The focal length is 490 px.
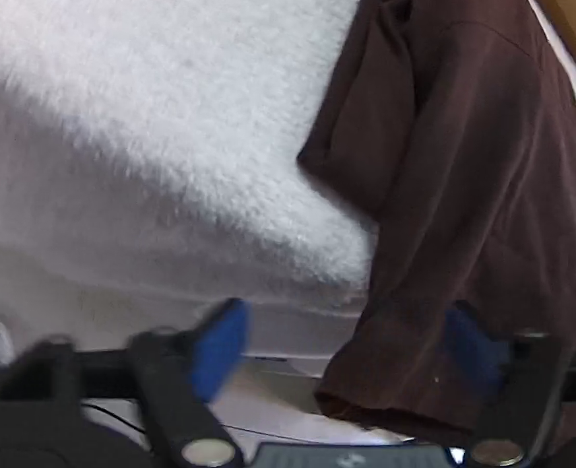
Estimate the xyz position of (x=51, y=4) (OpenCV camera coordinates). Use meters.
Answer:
(-0.076, -0.068, 0.128)

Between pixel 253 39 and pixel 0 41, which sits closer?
pixel 0 41

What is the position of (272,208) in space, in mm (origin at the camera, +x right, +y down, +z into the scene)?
(-6, -9, 179)

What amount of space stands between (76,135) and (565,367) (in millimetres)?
140

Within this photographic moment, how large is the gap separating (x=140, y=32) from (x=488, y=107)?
0.147 m

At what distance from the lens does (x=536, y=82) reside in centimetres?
20.4

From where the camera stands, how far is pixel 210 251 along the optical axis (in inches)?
7.27

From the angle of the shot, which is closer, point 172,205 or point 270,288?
point 172,205

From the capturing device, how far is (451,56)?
0.199 meters

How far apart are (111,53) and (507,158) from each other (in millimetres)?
153

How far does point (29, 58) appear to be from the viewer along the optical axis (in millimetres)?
124

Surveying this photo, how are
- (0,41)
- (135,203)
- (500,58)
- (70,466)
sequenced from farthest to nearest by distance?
(500,58), (135,203), (0,41), (70,466)

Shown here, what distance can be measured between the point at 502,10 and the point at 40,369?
24.9 cm

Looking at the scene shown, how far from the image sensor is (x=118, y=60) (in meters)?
0.143

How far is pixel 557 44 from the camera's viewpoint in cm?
49.2

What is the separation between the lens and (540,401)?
0.070 metres

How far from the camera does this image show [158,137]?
151 millimetres

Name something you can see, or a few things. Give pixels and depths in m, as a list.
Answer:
- shirt (479, 159): 0.190 m
- bed (89, 27): 0.137 m
